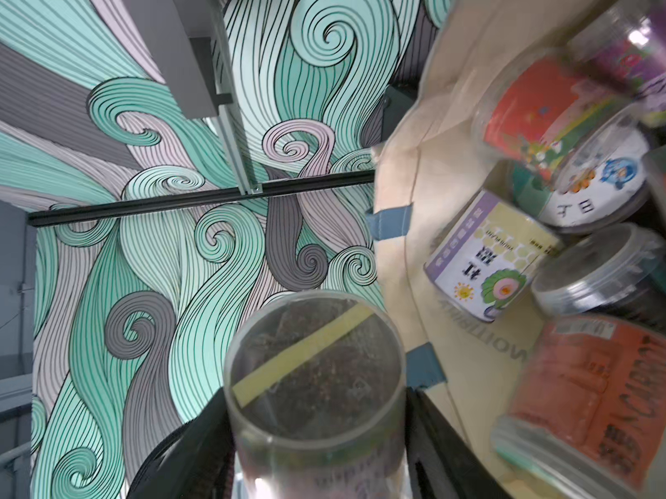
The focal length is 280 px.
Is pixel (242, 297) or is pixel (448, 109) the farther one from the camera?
Pixel (242, 297)

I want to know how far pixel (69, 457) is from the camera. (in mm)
660 millimeters

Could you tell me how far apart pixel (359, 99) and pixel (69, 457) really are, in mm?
1023 millimeters

